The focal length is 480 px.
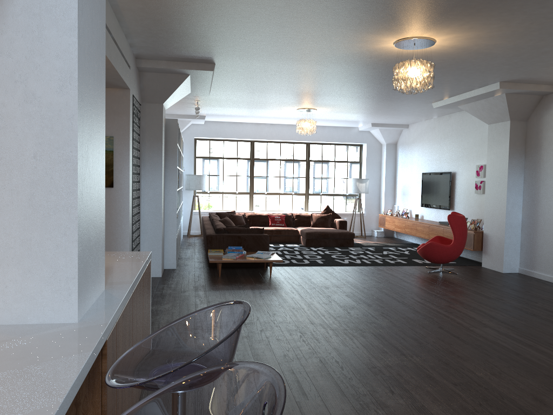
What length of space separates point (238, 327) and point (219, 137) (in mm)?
11371

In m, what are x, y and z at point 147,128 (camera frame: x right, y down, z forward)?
(-1.87, -1.15, 6.95)

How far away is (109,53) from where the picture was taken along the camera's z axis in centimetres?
429

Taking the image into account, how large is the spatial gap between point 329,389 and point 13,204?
2.42 m

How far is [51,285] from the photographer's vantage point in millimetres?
1918

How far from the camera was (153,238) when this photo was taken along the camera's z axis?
7.05 metres

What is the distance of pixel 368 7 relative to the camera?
419 cm

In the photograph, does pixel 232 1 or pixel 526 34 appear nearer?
pixel 232 1

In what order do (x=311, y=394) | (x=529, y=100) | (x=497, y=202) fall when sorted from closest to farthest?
(x=311, y=394), (x=529, y=100), (x=497, y=202)

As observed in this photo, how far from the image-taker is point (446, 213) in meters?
10.5

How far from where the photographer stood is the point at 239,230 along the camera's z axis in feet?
26.8

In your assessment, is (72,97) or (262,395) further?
(72,97)

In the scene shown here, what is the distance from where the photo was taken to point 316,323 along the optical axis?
494 cm

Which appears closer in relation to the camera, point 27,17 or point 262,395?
point 262,395

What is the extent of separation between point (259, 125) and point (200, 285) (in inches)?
275

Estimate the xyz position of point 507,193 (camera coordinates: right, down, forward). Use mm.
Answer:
(3860, -239, 7988)

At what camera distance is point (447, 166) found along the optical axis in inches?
410

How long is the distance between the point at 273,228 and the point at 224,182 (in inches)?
96.1

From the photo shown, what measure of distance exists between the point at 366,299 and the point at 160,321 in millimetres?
2587

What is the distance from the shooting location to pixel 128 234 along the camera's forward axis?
18.9 ft

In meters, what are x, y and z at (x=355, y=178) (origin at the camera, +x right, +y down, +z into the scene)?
(2.23, -0.84, 13.61)

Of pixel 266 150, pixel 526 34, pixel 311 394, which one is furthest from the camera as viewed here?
pixel 266 150

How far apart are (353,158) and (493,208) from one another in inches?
224
